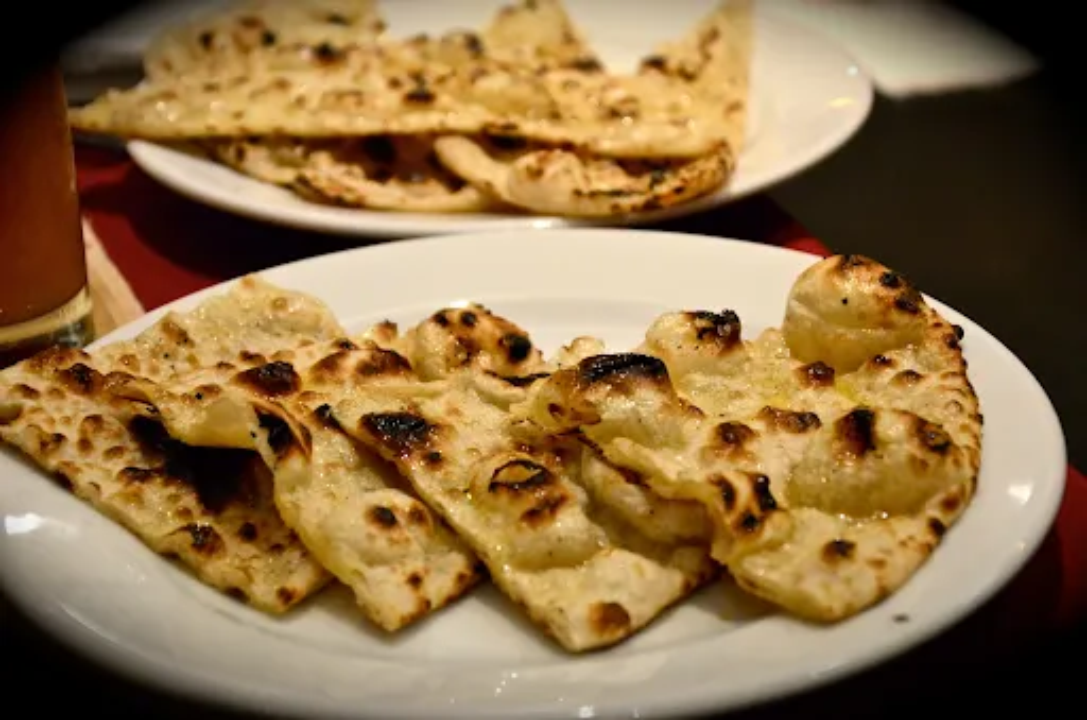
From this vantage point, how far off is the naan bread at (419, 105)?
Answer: 66.4 centimetres
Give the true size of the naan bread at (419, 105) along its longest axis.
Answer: 22.0 centimetres
